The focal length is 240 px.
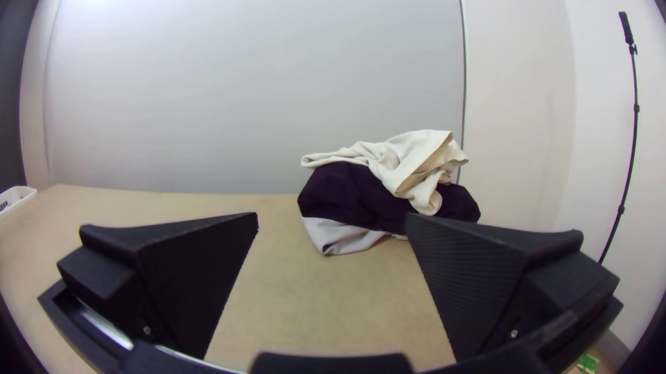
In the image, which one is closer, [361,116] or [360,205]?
[360,205]

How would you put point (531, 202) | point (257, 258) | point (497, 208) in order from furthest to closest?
point (497, 208) > point (531, 202) > point (257, 258)

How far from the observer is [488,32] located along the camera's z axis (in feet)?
1.789

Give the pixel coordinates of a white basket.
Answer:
[21,194]

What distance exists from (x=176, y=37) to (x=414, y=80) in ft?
2.434

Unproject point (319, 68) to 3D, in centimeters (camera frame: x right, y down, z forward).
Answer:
(-3.9, -24.7, 62.1)

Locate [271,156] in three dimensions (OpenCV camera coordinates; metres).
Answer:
(-0.174, -0.007, 0.654)

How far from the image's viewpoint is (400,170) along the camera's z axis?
325mm

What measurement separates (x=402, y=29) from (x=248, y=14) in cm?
45.4

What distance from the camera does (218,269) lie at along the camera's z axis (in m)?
0.069

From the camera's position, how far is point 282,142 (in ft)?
2.136

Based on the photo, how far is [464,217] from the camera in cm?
32.4

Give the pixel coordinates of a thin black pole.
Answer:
(635,131)

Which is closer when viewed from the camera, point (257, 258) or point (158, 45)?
point (257, 258)

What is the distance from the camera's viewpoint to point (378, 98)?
2.170ft

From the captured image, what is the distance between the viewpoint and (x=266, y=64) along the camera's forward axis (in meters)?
0.598

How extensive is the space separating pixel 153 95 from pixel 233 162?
348 mm

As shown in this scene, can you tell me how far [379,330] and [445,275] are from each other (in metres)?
0.176

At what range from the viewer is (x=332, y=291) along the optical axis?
248 mm
